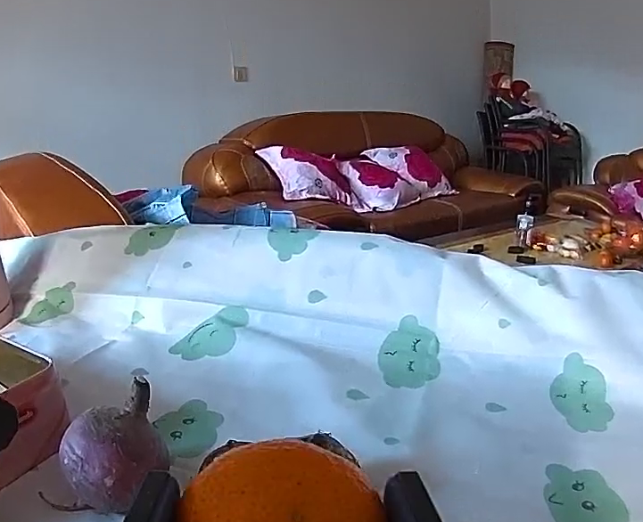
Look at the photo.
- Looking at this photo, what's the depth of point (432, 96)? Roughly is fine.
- The camera is 399 centimetres from point (432, 96).
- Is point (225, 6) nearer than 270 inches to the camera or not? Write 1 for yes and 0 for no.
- 1
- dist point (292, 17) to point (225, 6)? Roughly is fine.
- My estimate is 46 centimetres.
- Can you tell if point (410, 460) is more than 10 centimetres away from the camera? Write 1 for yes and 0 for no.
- 1
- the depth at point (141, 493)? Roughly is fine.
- Its depth is about 10 centimetres.
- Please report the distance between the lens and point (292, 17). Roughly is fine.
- I'd say 310 centimetres.
